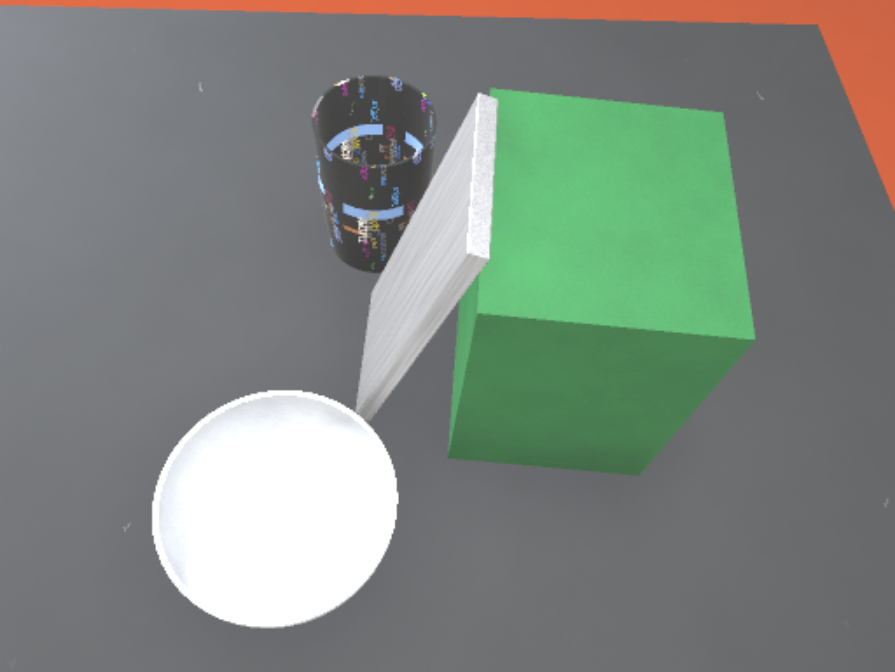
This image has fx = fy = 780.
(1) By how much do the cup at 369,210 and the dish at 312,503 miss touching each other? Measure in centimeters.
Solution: 7.9 cm
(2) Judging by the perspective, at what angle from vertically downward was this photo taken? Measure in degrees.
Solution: 29 deg
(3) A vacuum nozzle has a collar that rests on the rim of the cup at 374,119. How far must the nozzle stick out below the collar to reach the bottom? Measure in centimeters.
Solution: 7.8 cm
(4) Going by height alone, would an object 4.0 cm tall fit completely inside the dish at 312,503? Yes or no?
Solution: no
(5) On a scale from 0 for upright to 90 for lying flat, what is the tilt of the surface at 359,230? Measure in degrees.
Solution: 2 deg
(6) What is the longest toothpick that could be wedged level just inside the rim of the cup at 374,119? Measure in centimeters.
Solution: 5.0 cm
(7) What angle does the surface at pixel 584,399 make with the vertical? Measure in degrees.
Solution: 0 deg
